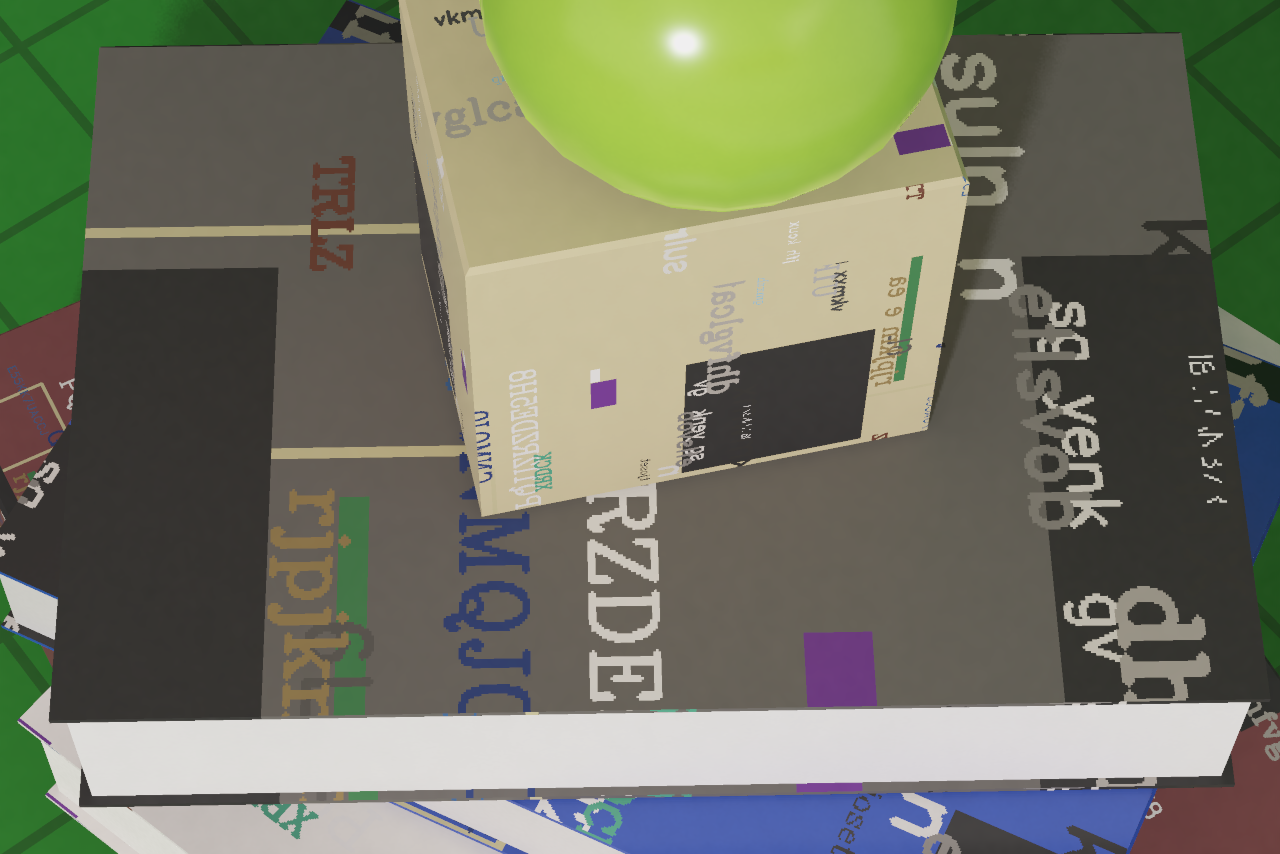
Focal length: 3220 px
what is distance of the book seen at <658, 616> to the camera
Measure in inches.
19.0
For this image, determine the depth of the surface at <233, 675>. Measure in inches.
18.8
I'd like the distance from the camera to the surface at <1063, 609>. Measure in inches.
19.0
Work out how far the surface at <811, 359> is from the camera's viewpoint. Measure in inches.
18.5
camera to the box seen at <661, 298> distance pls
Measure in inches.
17.6
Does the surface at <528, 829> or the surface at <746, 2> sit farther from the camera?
surface at <528, 829>
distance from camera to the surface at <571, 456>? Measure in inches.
18.9
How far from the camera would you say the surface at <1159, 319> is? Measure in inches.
20.0
